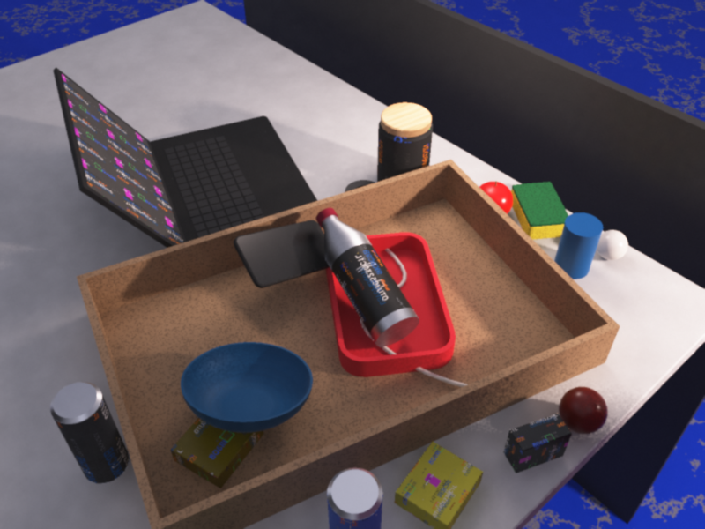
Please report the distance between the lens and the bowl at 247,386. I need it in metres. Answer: 0.881 m.
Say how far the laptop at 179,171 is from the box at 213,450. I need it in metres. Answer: 0.577 m.
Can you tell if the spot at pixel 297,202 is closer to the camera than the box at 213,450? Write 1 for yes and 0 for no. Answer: 0
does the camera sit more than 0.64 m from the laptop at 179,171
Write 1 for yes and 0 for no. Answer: 1
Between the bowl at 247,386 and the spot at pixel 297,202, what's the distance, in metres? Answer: 0.382 m.
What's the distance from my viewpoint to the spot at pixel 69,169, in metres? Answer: 1.247 m.
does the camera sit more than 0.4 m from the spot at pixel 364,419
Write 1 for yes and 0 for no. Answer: 1
